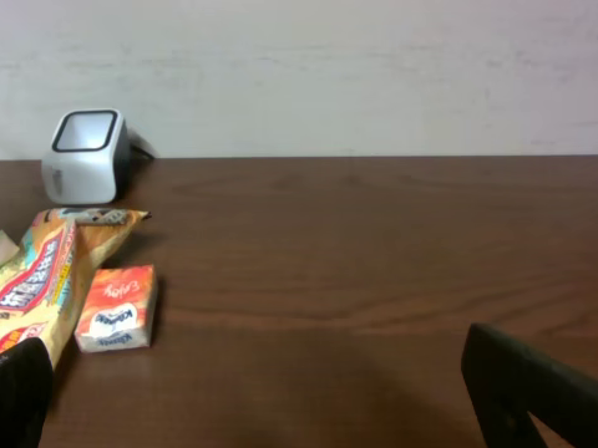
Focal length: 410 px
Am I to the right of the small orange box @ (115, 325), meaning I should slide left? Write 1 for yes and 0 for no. 1
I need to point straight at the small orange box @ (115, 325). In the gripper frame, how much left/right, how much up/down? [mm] left: 97 and down: 117
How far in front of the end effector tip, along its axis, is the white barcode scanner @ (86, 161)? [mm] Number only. 388
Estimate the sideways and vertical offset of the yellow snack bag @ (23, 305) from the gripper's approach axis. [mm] left: 170 and down: 111
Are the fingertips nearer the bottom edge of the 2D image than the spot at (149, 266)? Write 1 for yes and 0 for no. 1
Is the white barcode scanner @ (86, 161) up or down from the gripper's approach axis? down
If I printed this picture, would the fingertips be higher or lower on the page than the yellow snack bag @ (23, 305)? lower
